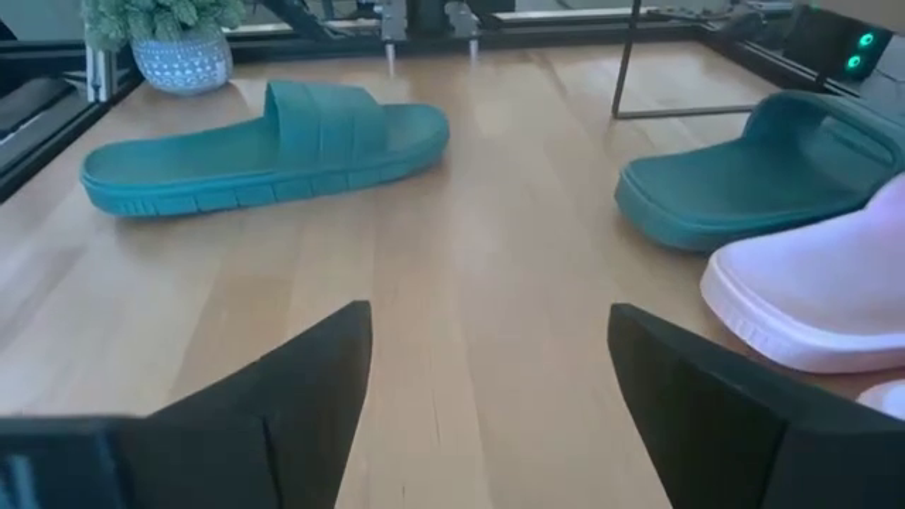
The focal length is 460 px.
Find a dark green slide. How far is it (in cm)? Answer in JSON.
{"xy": [331, 143], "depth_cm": 32.3}
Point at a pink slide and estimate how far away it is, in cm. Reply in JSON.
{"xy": [802, 287], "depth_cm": 22.5}
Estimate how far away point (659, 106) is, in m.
0.46
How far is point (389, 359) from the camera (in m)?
0.23
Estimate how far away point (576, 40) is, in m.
0.61
